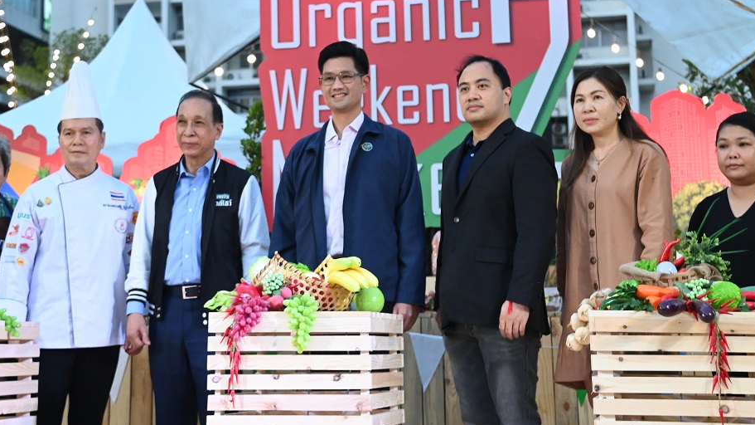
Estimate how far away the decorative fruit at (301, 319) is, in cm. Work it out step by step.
Edge pixels: (291, 296), (304, 350)
Actual span ≈ 16.5 cm
Apparent span = √((304 − 291)² + (350 − 296)²) = 56 px
Focal length ≈ 1350 px
Distance from the camera = focal length × actual span / apparent span = 1350 × 16.5 / 56 = 397.8 cm
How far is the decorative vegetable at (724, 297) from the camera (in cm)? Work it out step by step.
Edge pixels: (707, 295), (741, 296)
Actual span ≈ 10.3 cm
Apparent span = √((741 − 707)² + (296 − 295)²) = 34 px
Distance from the camera = focal length × actual span / apparent span = 1350 × 10.3 / 34 = 409.0 cm
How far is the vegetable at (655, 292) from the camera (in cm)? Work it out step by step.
Edge pixels: (636, 289), (679, 295)
Actual span ≈ 12.1 cm
Apparent span = √((679 − 636)² + (295 − 289)²) = 43 px
Distance from the camera = focal length × actual span / apparent span = 1350 × 12.1 / 43 = 379.9 cm
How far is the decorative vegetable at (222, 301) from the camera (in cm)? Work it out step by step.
Edge pixels: (210, 311), (233, 291)
Actual span ≈ 9.4 cm
Apparent span = √((233 − 210)² + (311 − 291)²) = 30 px
Distance from the camera = focal length × actual span / apparent span = 1350 × 9.4 / 30 = 423.0 cm
